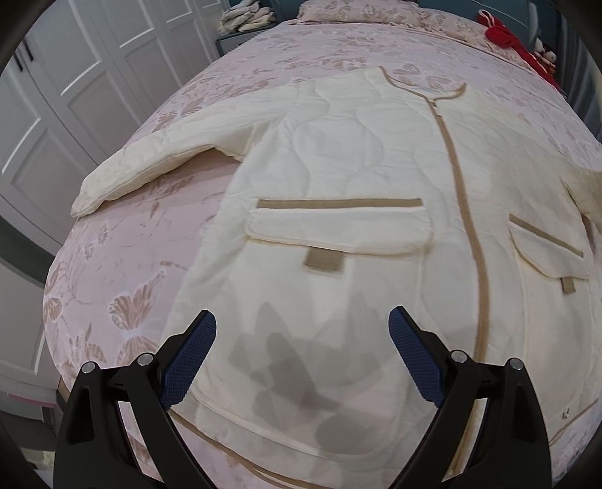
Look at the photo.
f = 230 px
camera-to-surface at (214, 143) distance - 239 mm.
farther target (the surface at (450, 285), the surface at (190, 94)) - The surface at (190, 94).
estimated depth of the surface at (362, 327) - 145 mm.
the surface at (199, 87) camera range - 465 mm.
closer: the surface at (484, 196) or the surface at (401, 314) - The surface at (401, 314).
